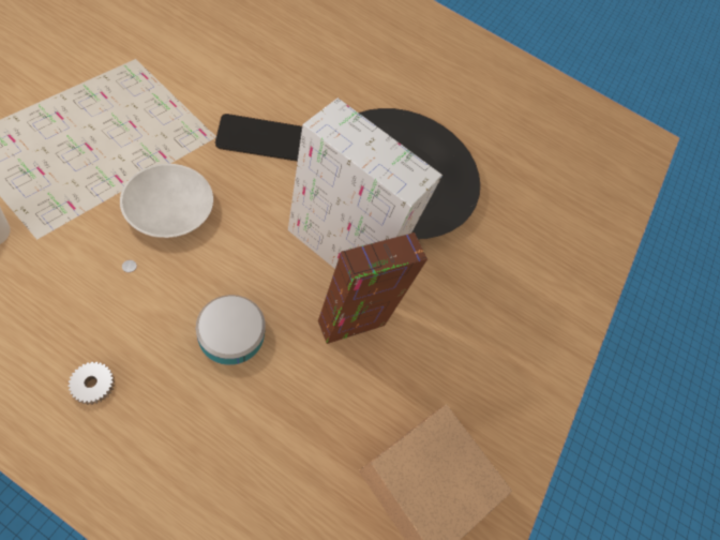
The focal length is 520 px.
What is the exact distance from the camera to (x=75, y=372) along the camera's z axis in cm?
59.5

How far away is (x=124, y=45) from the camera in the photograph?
86.2cm

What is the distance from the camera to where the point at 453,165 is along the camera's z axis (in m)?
0.866

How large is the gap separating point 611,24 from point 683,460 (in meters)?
1.948

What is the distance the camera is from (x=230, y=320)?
2.098 ft

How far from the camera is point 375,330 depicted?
0.711 m

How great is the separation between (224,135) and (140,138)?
0.125 meters

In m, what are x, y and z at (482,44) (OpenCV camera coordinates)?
(0.246, -0.454, 1.049)

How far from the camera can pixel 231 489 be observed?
0.584 meters

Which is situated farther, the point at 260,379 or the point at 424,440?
the point at 260,379

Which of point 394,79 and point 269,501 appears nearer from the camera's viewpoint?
point 269,501

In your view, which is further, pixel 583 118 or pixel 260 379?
pixel 583 118

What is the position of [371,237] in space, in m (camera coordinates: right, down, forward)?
(0.013, -0.040, 0.629)

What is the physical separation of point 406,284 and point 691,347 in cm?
148.4

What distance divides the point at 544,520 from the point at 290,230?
1069 mm

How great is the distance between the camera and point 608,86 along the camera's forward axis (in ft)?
7.270

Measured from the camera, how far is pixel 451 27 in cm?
105.6

